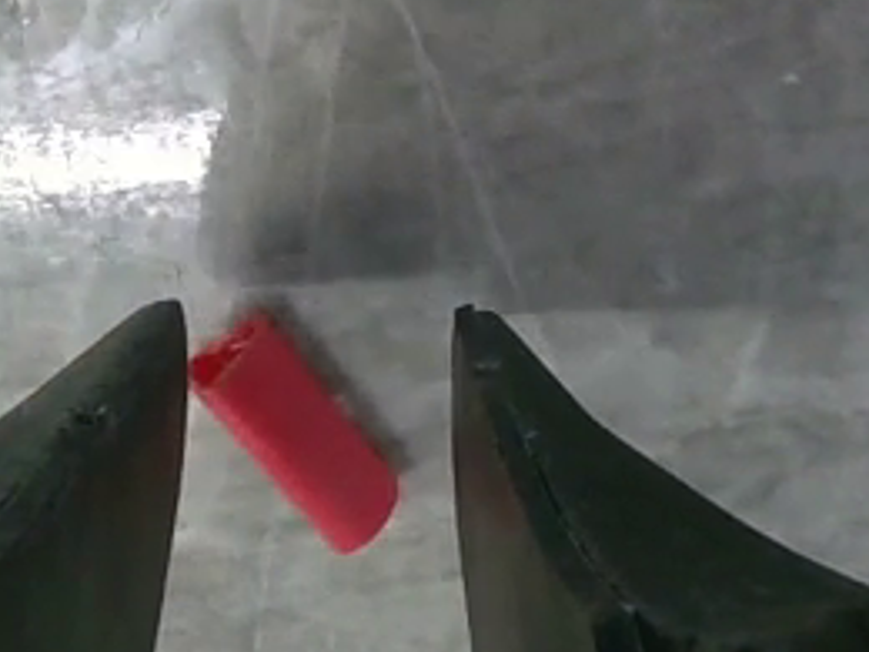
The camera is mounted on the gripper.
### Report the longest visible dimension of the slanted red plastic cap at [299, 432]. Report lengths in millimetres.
33 mm.

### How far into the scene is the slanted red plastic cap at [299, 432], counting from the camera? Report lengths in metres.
0.162 m.

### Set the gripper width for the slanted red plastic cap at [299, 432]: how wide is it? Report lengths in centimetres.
1.2 cm.

